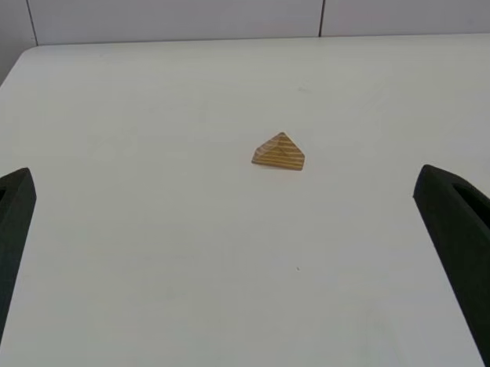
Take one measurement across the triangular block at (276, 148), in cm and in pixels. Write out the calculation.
Physical span ≈ 4.1 cm
Edge pixels: (259, 146), (302, 153)
Span in the image = √((302 − 259)² + (153 − 146)²) = 44 px
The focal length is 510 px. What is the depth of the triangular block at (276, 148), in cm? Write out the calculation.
Depth = focal length × physical span / span in the image = 510 × 4.1 / 44 = 47.5 cm
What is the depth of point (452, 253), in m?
0.108
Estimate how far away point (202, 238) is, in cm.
41.2
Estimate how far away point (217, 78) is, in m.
0.620
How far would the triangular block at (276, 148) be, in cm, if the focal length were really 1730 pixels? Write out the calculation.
Depth = focal length × physical span / span in the image = 1730 × 4.1 / 44 = 161.2 cm
